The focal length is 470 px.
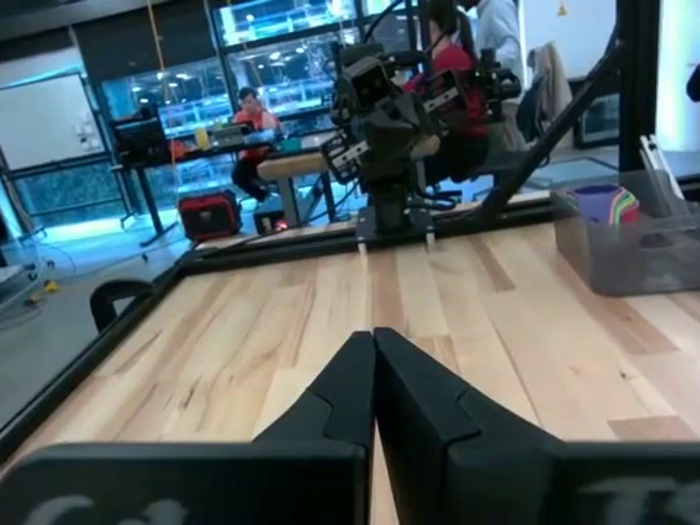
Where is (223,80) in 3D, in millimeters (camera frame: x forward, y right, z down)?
(3956, -1072, -1537)

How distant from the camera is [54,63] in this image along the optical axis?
3925 millimetres

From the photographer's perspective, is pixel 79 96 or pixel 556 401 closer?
pixel 556 401

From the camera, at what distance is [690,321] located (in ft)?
1.417

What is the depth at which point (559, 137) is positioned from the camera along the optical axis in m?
0.689

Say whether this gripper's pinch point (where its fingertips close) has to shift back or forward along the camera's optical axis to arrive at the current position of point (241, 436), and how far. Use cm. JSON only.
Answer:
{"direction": "forward", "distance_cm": 27.0}

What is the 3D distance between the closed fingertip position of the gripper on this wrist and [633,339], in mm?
398

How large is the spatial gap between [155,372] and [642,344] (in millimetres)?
471

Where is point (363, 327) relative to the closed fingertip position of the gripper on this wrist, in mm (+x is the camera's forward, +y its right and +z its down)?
(411, 10, 51)

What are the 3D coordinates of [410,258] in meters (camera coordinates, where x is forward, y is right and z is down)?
(0.696, 0.087, -0.005)

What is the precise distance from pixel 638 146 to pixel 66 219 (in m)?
4.704

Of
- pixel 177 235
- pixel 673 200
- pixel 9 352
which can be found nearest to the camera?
pixel 673 200

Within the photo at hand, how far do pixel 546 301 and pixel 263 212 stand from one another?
9.075 feet

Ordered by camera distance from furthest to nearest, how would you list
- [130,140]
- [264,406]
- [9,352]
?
[130,140], [9,352], [264,406]

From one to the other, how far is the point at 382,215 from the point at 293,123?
350.5 cm

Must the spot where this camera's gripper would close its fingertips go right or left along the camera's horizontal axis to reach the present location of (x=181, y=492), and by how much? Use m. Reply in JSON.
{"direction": "left", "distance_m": 0.018}

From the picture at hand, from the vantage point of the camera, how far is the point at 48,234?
428.8cm

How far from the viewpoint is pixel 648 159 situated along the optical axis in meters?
0.675

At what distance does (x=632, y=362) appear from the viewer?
1.286 ft

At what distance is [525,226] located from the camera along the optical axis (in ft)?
2.433

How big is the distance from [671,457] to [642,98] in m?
0.772

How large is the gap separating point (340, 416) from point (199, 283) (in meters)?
0.727

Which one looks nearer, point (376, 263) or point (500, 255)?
point (500, 255)

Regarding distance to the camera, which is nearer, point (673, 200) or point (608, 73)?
point (673, 200)

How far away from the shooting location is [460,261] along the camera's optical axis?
65.2 centimetres

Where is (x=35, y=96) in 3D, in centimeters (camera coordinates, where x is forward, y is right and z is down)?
(382.3, -264.5, -139.3)

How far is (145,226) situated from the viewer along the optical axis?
437.9 cm
